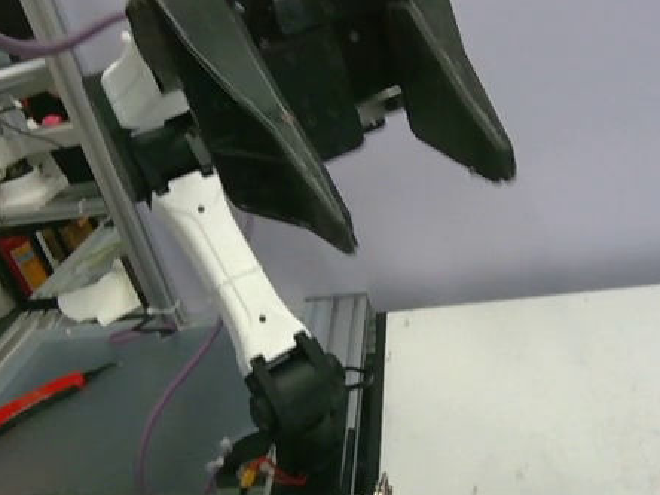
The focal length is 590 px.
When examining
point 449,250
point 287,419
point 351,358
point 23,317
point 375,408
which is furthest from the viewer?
point 23,317

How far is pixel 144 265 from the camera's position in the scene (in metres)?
0.849

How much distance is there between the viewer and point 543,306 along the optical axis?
76.1 cm

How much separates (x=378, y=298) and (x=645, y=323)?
14.30 inches

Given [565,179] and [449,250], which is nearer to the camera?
[565,179]

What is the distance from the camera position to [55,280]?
1.087 metres

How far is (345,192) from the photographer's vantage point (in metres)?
0.786

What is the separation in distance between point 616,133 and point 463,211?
0.216 m

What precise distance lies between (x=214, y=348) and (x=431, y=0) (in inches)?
27.83

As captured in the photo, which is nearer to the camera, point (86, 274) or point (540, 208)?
point (540, 208)

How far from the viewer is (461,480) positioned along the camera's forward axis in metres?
0.559

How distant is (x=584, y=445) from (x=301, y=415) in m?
0.284

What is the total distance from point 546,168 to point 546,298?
17.7 centimetres

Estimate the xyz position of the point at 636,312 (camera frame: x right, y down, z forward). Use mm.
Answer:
(391, 83, 716)

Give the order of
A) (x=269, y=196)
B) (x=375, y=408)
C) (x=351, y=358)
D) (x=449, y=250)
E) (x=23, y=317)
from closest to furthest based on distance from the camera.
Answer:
(x=269, y=196) → (x=375, y=408) → (x=351, y=358) → (x=449, y=250) → (x=23, y=317)

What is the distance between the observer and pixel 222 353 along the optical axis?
2.687ft

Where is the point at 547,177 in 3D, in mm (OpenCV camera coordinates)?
(285, -91, 745)

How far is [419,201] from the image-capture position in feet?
2.565

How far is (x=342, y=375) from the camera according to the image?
564 mm

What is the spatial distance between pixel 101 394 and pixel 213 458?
0.219m

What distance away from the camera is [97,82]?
0.540m

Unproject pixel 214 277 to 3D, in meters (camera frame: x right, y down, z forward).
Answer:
(-0.105, 0.027, 0.548)

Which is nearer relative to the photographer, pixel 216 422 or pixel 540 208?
pixel 216 422
